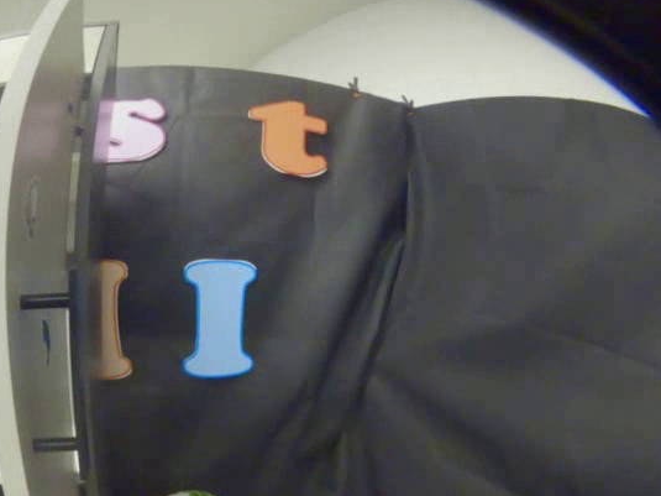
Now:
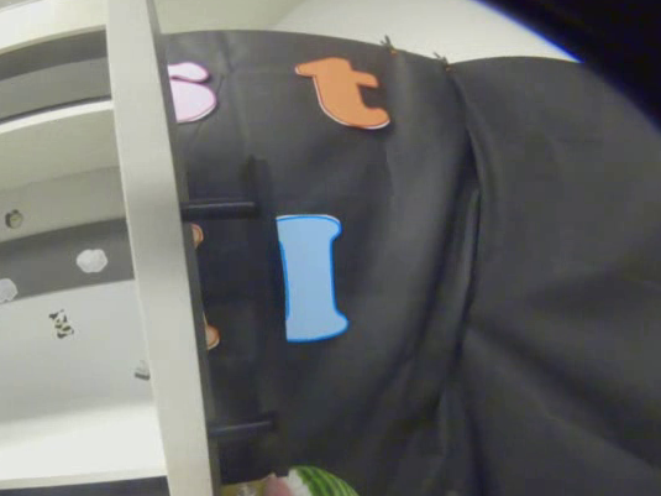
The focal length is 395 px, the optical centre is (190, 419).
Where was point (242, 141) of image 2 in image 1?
[180, 183]
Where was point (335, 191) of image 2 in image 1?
[258, 237]
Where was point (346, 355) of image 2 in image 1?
[250, 392]
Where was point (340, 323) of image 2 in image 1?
[245, 363]
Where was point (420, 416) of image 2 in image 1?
[320, 451]
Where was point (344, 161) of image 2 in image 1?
[274, 207]
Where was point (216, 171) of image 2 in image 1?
[155, 211]
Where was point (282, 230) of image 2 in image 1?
[195, 274]
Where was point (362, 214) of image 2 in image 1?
[279, 261]
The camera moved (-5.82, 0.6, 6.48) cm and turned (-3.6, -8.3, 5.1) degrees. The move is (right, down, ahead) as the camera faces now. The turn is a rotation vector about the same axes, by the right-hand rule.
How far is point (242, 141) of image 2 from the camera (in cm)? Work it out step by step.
In image 1: (180, 183)
Lens distortion: too large to triangulate
Depth by eye ~ 45.5 cm
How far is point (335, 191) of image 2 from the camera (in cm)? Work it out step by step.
In image 1: (258, 237)
Lens distortion: too large to triangulate
Depth by eye ~ 47.2 cm
